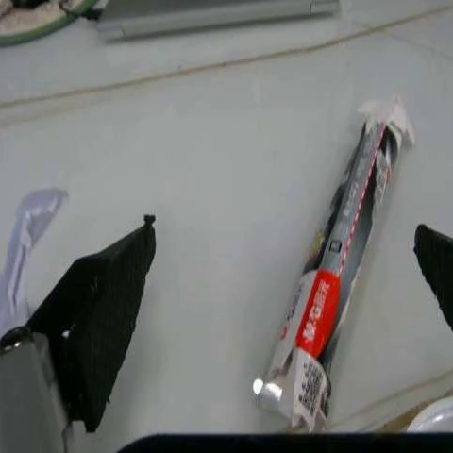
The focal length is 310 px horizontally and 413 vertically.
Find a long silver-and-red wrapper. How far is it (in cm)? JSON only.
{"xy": [294, 387], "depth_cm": 15.7}
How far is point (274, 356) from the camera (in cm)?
17.5
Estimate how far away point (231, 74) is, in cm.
33.8
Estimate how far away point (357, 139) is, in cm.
27.0
